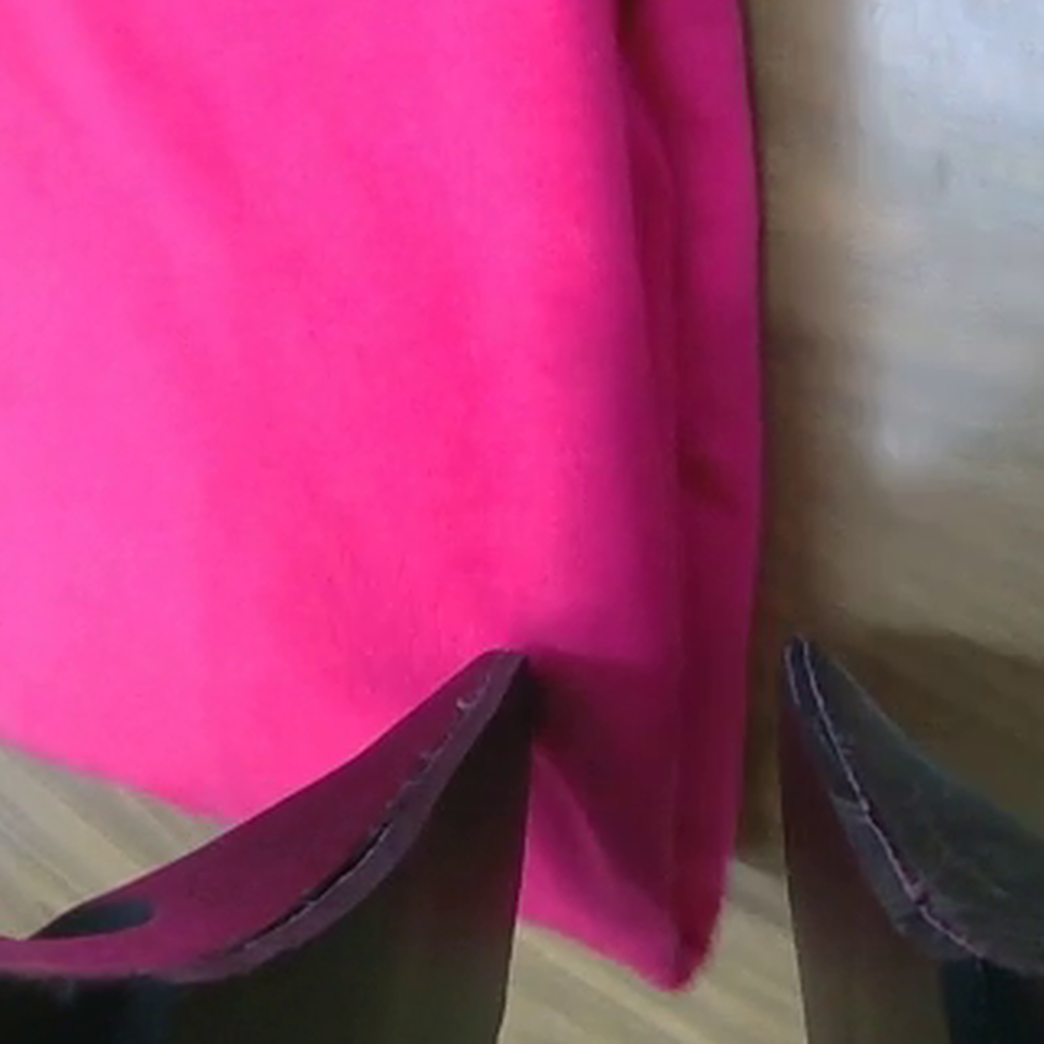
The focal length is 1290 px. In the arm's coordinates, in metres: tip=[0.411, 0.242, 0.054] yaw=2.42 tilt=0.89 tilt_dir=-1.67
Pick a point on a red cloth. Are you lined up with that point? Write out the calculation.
Red cloth: at (241, 108)
Spot straight below the gripper: (652, 674)
Offset right in the image ≈ -0.064 m
Offset up in the image ≈ 0.068 m
Image right, in the arm's axes = (cos(yaw), sin(yaw)) = (cos(2.42), sin(2.42)) = (-0.751, 0.661)
Image up, in the arm's axes = (-sin(yaw), cos(yaw)) = (-0.661, -0.751)
Move = offset right · image right + offset up · image up = -0.064 · (-0.751, 0.661) + 0.068 · (-0.661, -0.751) = (0.003, -0.093) m
New position = tip + move = (0.411, 0.242) + (0.003, -0.093) = (0.414, 0.149) m
Distance to move = √(0.003² + (-0.093)²) = 0.093 m
Lined up (within 0.02 m)? 0.093 ≥ 0.02, so no
